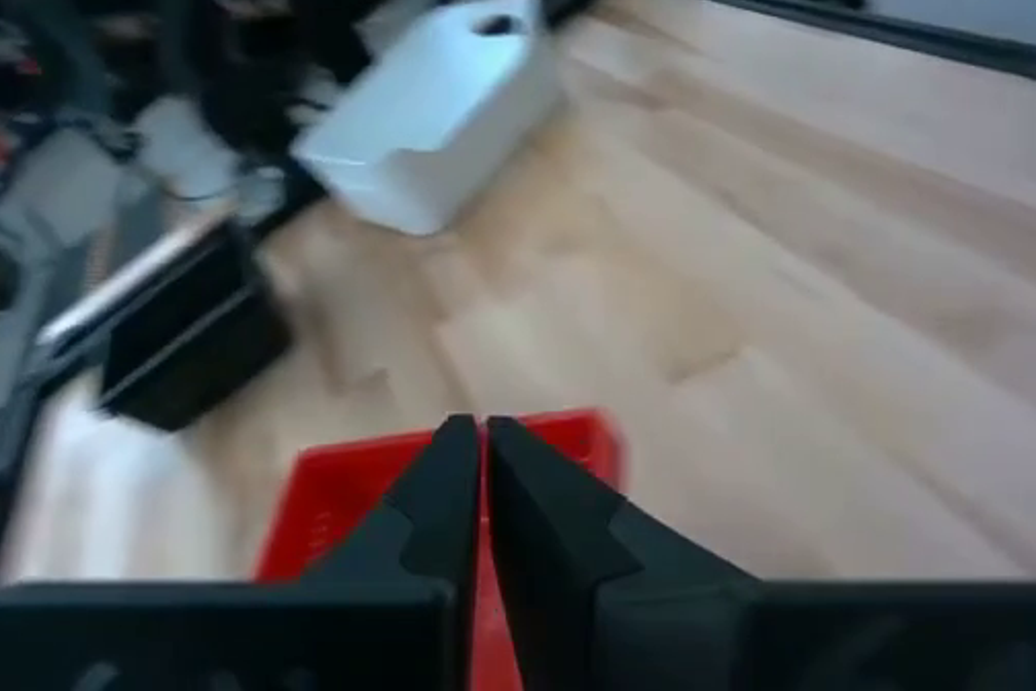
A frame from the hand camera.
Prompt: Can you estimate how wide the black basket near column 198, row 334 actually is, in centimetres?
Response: approximately 15.2 centimetres

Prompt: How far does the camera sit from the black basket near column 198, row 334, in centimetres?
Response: approximately 48.8 centimetres

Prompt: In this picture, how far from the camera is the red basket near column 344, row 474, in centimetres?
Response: approximately 32.4 centimetres

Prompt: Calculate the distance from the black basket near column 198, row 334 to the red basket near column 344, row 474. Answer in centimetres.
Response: approximately 21.7 centimetres

